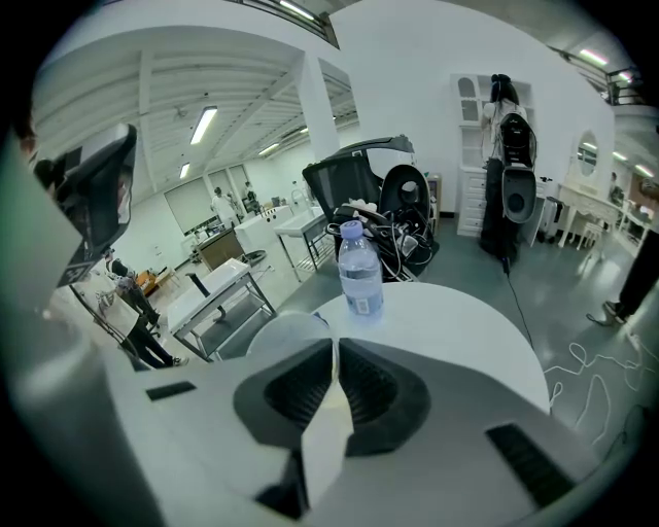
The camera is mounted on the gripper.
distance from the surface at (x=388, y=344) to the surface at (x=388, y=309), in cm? 7.8 cm.
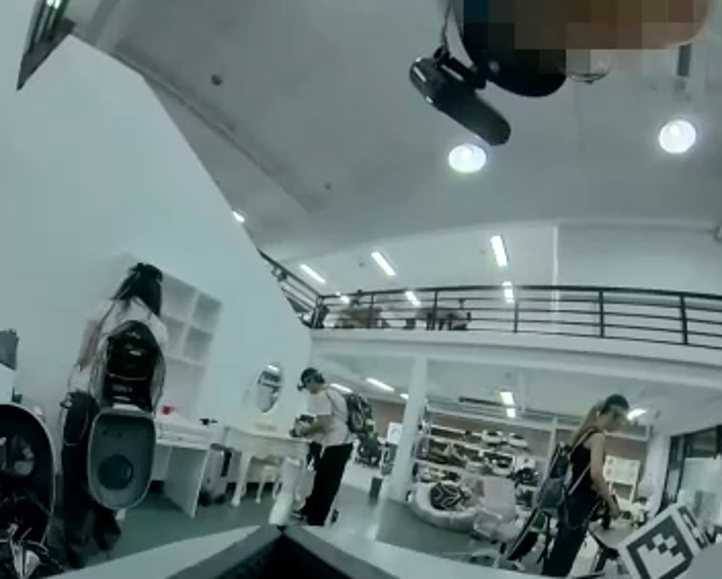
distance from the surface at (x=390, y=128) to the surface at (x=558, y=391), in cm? 533.1 cm.
